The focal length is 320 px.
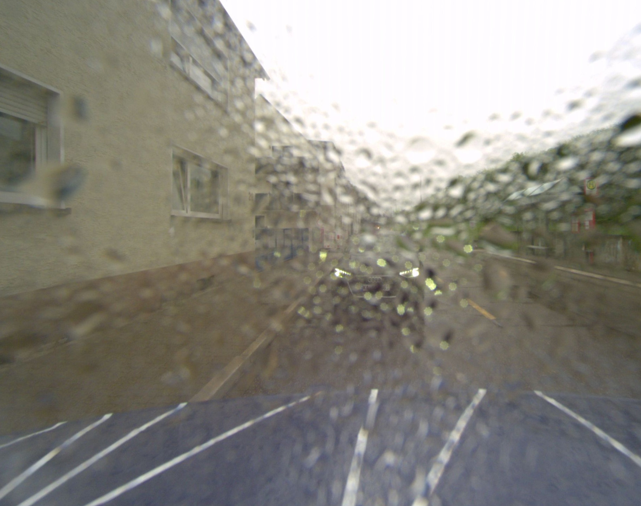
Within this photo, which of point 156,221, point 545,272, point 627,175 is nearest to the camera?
point 156,221

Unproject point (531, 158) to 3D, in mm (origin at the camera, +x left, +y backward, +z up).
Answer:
(-12683, -16907, 5633)

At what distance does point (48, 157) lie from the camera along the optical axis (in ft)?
14.0

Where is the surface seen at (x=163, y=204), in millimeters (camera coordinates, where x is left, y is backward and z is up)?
(2727, -6287, 905)

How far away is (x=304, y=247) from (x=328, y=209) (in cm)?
842

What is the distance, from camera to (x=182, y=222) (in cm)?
721

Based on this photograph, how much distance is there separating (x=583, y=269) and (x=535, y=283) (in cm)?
285

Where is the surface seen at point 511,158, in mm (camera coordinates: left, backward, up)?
(-12287, -18271, 6034)

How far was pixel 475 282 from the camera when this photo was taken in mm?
8894

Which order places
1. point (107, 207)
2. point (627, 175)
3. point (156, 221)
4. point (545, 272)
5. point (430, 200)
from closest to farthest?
point (107, 207) < point (156, 221) < point (545, 272) < point (627, 175) < point (430, 200)

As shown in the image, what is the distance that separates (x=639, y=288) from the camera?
21.6ft

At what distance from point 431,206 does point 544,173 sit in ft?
105

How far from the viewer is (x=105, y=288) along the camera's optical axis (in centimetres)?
509

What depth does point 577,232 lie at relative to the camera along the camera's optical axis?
419 inches

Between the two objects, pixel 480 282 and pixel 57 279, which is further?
pixel 480 282

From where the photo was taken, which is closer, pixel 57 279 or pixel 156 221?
pixel 57 279

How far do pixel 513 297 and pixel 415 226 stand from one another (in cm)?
4873

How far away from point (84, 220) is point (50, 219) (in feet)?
1.38

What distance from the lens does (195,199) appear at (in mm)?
8339

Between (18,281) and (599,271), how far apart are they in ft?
43.4

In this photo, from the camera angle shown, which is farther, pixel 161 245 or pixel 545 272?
pixel 545 272

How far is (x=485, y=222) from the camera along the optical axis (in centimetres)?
2500

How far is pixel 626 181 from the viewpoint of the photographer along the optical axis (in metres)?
10.2
